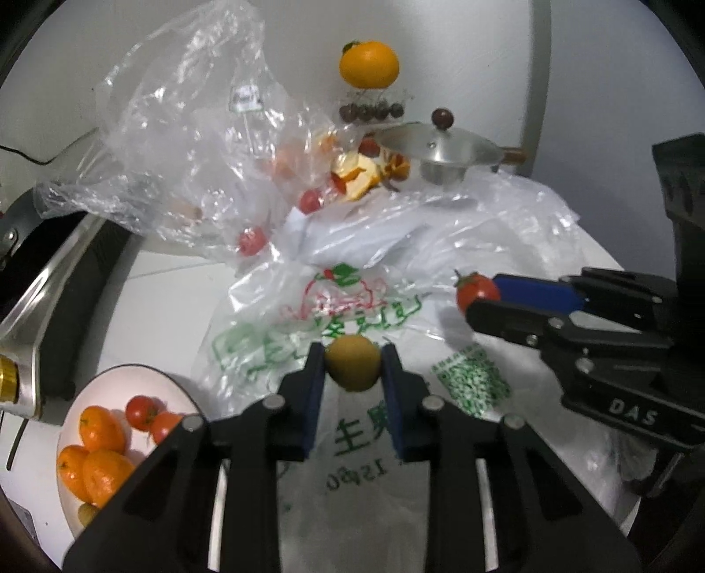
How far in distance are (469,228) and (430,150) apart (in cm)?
14.4

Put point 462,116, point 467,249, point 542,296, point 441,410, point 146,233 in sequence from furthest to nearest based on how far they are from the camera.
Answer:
point 462,116, point 146,233, point 467,249, point 542,296, point 441,410

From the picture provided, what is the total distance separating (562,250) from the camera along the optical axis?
155 millimetres

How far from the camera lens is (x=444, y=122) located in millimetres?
268

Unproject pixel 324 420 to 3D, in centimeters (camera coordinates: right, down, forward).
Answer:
(-1.6, 8.2, 14.8)

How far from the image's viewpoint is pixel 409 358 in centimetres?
17.5

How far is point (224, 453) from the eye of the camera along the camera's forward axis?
6.2 cm

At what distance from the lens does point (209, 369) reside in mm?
155

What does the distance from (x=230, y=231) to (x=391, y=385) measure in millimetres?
213

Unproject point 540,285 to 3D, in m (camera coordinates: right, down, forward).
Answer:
(0.105, 0.000, 0.123)

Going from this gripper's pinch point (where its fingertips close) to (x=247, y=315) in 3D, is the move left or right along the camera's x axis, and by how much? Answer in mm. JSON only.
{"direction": "left", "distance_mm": 66}

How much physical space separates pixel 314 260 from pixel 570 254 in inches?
7.36

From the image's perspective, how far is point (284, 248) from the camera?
16.0cm

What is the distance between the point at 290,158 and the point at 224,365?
7.59 inches

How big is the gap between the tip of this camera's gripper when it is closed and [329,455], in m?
0.064

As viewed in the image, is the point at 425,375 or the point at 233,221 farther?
the point at 233,221

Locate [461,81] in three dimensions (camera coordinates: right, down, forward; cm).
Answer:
(26.4, -48.2, 46.7)

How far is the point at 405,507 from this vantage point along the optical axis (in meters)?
0.107

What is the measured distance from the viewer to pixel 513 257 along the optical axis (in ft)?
0.575

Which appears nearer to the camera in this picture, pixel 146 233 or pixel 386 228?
pixel 386 228

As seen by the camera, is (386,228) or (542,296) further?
(386,228)

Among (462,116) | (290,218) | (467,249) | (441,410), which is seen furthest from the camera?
(462,116)

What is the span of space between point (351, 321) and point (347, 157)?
25.3 centimetres

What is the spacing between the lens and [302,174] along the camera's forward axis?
249 millimetres

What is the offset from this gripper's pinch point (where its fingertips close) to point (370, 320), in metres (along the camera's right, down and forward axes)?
(0.014, -0.009, 0.062)

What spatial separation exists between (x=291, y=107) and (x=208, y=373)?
0.253 metres

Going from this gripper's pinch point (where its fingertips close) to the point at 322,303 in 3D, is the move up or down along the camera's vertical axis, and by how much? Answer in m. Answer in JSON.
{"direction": "up", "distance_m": 0.022}
